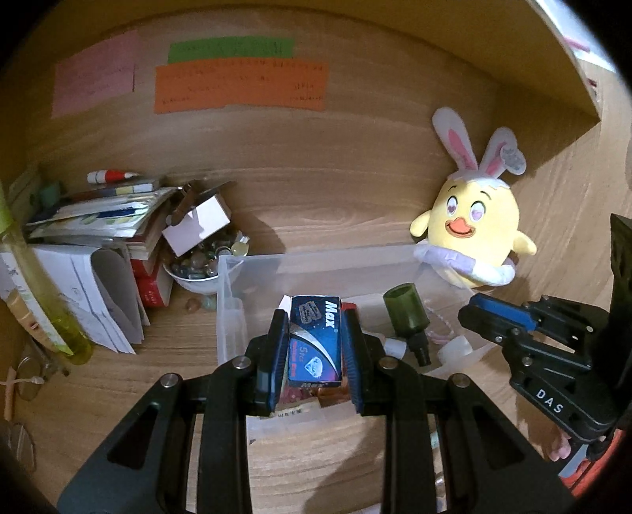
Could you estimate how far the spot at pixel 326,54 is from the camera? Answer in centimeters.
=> Depth: 21.7cm.
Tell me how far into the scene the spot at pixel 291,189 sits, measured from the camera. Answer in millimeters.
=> It's 319mm away.
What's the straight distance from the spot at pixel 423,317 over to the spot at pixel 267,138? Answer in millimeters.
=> It's about 276mm.
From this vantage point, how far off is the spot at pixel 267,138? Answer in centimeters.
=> Close to 26.9cm.
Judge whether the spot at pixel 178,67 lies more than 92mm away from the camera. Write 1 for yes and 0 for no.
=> 1
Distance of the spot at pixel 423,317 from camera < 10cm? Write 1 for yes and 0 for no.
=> 0
